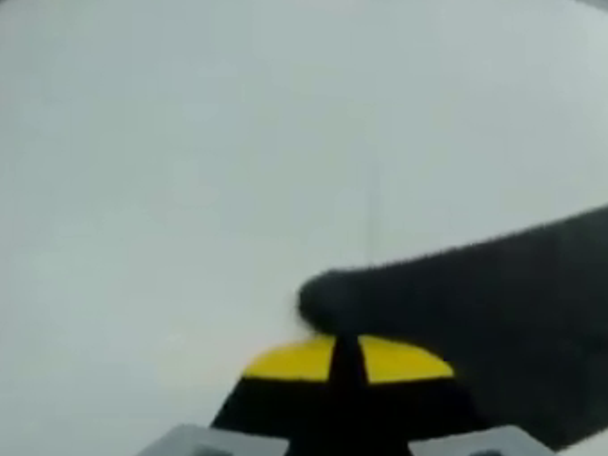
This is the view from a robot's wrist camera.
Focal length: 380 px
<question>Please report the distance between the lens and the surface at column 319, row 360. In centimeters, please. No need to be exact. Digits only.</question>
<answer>11</answer>
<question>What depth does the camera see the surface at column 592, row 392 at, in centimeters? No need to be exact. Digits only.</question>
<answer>10</answer>
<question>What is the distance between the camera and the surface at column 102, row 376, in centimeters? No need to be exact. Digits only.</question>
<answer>12</answer>
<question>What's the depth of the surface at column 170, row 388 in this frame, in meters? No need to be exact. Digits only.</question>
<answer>0.12</answer>
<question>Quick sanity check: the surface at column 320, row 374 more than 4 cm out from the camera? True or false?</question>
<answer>True</answer>
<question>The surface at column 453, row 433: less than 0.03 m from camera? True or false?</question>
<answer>False</answer>
